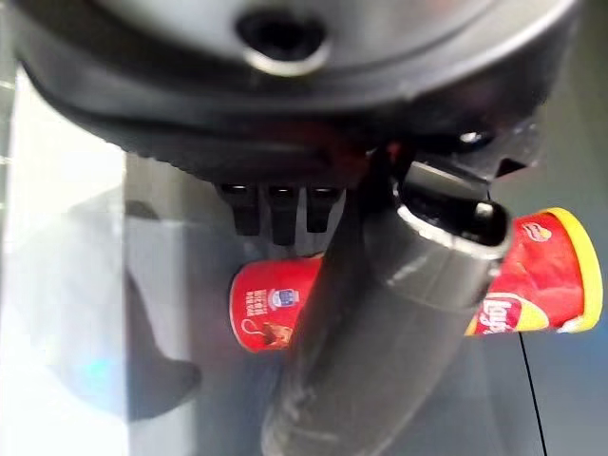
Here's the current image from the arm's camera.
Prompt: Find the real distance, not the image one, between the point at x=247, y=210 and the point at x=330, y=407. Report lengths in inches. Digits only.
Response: 3.3

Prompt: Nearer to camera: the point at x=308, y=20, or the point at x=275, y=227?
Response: point at x=308, y=20

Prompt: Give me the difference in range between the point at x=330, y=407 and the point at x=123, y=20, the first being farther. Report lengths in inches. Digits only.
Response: 1.9

